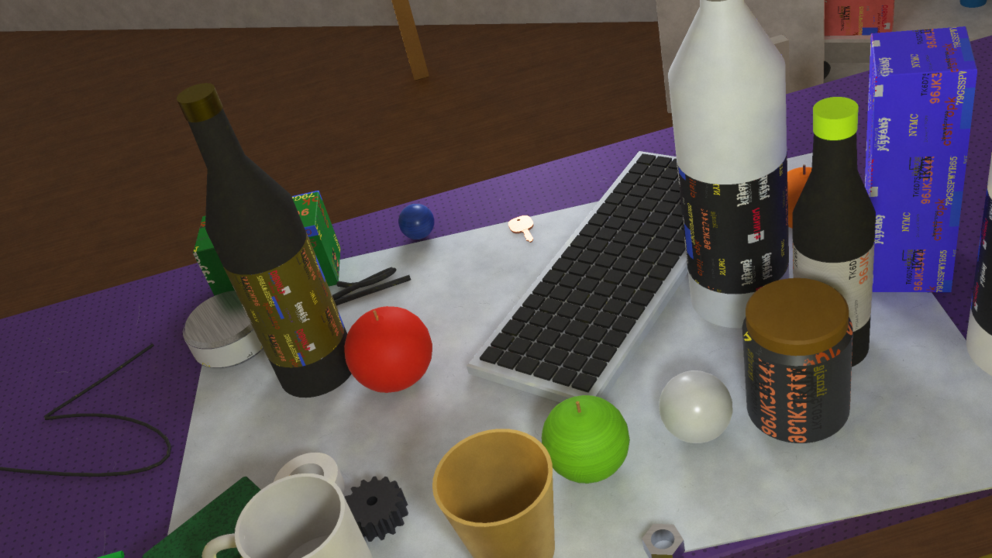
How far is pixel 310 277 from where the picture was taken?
84.3 cm

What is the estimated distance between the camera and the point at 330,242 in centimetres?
103.6

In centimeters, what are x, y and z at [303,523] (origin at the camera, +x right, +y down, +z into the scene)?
(-15.0, 19.0, 75.8)

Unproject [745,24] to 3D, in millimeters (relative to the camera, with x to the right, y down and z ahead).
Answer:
(181, -185, 709)

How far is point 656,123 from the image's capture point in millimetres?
2629

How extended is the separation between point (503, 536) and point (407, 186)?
2.044 m

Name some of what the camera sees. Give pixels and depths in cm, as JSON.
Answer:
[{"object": "can", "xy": [221, 332], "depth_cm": 95.0}]

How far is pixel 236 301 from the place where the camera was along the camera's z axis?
985mm

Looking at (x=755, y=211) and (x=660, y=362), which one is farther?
(x=660, y=362)

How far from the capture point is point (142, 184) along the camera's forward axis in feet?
9.676

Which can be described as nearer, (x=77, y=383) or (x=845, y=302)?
(x=845, y=302)

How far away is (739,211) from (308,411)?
0.421m

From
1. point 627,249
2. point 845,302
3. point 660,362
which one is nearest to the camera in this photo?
point 845,302

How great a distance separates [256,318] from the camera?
0.850 m

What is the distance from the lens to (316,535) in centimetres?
77.0

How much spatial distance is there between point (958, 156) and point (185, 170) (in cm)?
257.7

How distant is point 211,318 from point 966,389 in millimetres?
686

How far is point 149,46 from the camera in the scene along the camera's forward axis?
381.2cm
